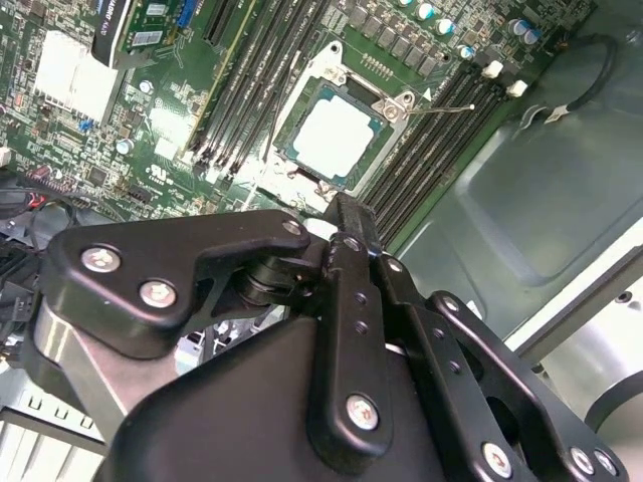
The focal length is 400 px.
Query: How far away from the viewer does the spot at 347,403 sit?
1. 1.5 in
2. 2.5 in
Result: 2
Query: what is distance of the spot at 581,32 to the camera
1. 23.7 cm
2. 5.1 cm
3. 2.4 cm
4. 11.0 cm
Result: 1
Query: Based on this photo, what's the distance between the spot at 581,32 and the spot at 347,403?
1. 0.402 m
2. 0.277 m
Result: 2
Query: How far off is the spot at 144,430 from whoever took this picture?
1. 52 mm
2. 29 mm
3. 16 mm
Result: 1
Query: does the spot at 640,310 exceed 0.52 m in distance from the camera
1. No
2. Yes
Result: 1
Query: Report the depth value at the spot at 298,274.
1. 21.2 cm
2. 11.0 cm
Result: 2
